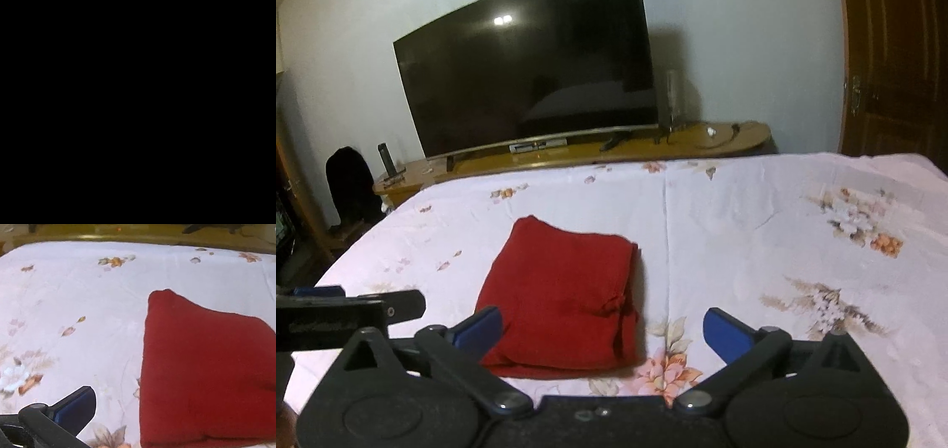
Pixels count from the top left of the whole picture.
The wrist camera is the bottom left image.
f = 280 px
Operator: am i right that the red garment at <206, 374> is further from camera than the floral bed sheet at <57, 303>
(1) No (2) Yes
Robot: 1
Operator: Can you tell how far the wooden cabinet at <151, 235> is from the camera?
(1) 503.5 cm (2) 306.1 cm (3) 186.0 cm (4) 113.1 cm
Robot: 4
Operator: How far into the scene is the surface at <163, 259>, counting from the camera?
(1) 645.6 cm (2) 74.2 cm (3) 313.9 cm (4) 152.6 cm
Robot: 2
